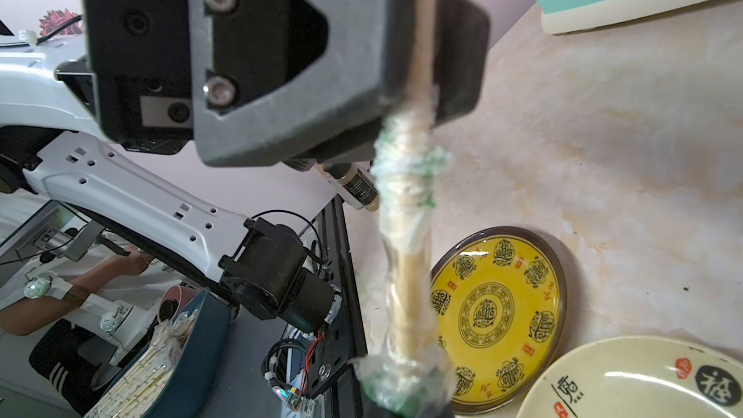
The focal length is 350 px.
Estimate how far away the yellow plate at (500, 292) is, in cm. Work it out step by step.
True size ≈ 14.0 cm
Edge pixels: (485, 230), (519, 395)
Apparent size = √((519 - 485)² + (395 - 230)²) = 168 px
Depth = focal length × true size / apparent size = 350 × 14.0 / 168 = 29.2 cm
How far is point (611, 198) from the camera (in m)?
0.29
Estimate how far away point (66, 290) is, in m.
0.93
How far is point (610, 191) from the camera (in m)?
0.29
